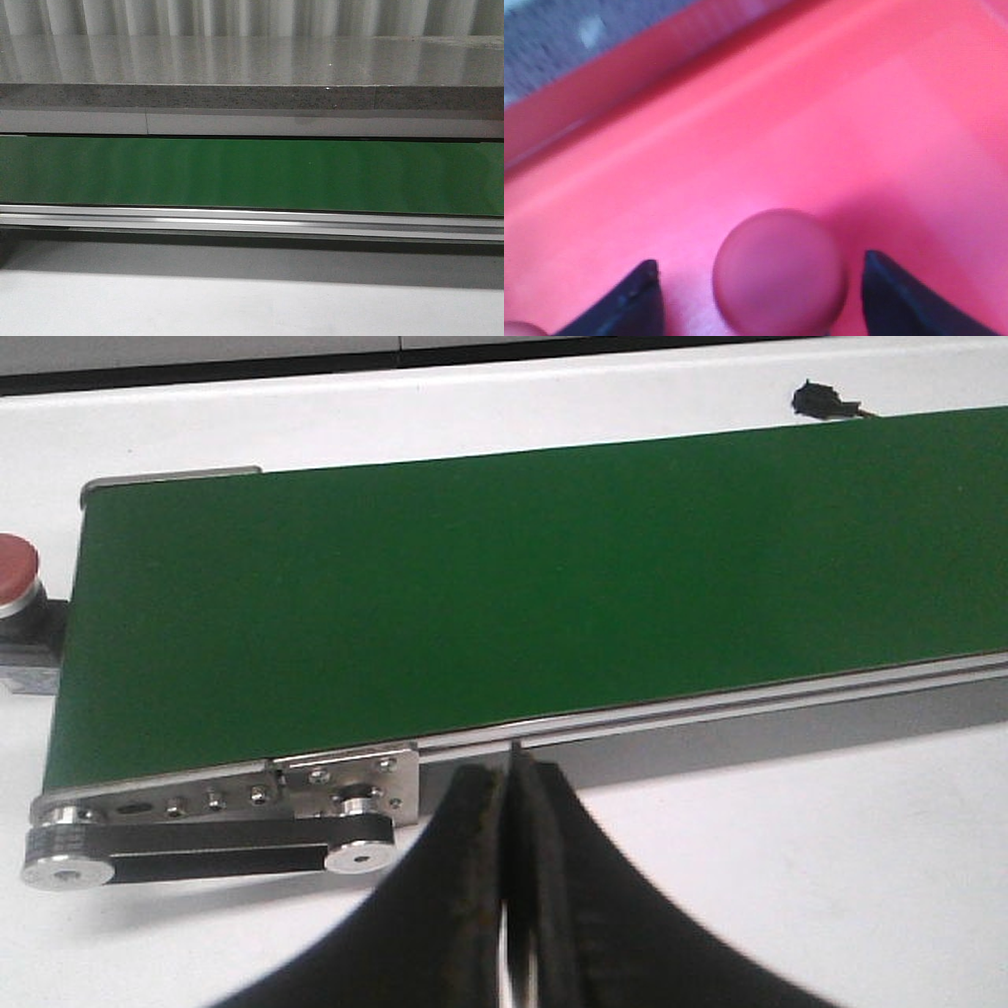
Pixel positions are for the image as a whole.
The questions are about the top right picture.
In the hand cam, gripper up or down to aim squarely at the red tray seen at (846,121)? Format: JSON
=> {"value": "up"}
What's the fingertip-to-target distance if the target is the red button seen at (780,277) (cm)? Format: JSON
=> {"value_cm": 0.6}
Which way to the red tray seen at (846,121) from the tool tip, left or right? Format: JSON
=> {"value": "right"}
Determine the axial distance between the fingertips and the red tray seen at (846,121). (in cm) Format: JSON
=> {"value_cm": 11.3}
